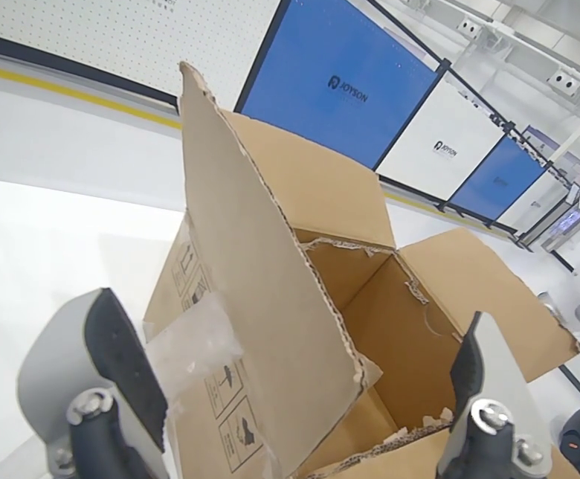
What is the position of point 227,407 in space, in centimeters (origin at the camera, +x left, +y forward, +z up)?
(4.1, 21.7, -10.9)

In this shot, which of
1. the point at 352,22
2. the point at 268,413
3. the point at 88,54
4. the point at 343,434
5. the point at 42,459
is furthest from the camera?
the point at 352,22

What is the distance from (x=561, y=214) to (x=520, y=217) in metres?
0.666

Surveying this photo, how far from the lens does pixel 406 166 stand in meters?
3.444

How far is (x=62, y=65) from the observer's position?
2.001 metres

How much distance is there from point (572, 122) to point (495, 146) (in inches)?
115.85

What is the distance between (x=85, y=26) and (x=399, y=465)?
2.382 m

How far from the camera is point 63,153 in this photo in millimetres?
1596

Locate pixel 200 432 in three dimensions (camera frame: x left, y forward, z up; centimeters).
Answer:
(6.8, 24.9, -14.5)

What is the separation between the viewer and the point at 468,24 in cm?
543.7

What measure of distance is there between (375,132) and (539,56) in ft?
13.737

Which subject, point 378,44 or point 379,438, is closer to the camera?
point 379,438

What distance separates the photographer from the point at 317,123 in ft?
9.328

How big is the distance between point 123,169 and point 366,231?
5.142 feet

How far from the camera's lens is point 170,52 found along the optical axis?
2158mm

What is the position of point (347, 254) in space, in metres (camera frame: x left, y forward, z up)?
(-0.074, 0.458, -0.020)

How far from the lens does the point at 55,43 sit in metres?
1.925

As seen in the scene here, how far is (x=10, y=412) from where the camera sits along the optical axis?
0.857 feet

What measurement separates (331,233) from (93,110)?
79.45 inches

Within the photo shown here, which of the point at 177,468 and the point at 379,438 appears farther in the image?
the point at 379,438

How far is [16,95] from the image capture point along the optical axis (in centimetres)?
174.3

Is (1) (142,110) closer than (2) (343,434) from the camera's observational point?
No

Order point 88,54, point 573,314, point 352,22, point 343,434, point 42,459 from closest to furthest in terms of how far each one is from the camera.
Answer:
point 42,459
point 343,434
point 573,314
point 88,54
point 352,22
